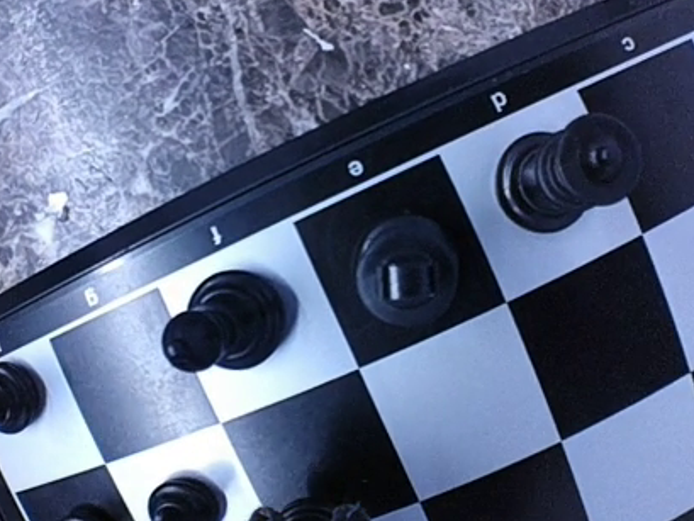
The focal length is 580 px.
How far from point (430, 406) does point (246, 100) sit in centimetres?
7.9

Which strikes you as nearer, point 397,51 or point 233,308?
point 233,308

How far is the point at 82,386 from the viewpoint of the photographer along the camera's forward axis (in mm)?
120

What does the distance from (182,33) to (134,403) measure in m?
0.088

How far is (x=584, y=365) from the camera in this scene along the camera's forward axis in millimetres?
109

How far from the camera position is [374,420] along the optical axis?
11.4 centimetres

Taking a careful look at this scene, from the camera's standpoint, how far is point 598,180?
0.071 metres

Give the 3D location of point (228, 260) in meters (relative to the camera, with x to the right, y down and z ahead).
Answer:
(-0.024, 0.000, 0.115)

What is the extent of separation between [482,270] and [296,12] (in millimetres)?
74

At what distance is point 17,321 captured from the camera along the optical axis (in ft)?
0.397

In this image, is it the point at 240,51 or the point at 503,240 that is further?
the point at 240,51

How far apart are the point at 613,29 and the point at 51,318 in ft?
0.451

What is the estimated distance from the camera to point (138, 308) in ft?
0.385

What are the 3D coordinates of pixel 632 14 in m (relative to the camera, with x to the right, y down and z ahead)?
(0.061, -0.050, 0.105)

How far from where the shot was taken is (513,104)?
0.357 feet

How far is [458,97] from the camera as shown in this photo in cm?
11.0

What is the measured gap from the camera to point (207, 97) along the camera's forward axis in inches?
5.18

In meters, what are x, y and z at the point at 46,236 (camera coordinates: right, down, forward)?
(-0.078, -0.006, 0.137)

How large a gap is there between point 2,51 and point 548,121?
0.143m

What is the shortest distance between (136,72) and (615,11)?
11.3cm
